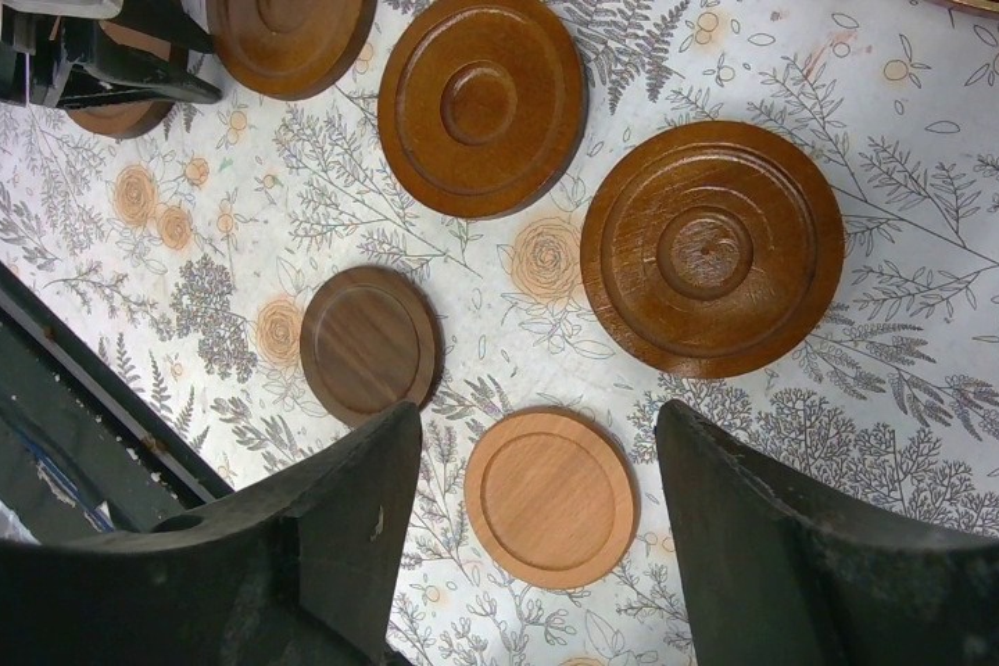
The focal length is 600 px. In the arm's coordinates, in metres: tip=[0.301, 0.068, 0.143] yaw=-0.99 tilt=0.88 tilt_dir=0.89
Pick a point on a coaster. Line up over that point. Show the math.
Coaster: at (713, 243)
Where the gripper would land: (642, 365)
Gap right in the picture ≈ 0.032 m
Gap up in the picture ≈ 0.053 m
Picture right, in the arm's axes = (cos(yaw), sin(yaw)) = (cos(-0.99), sin(-0.99)) = (0.549, -0.836)
Picture up, in the arm's axes = (-sin(yaw), cos(yaw)) = (0.836, 0.549)
Move = gap right × picture right + gap up × picture up = 0.032 × (0.549, -0.836) + 0.053 × (0.836, 0.549) = (0.062, 0.002) m
Goal = tip + move = (0.301, 0.068) + (0.062, 0.002) = (0.363, 0.070) m
Distance to move = √(0.062² + 0.002²) = 0.062 m
Lined up already (within 0.02 m)? 0.062 ≥ 0.02, so no
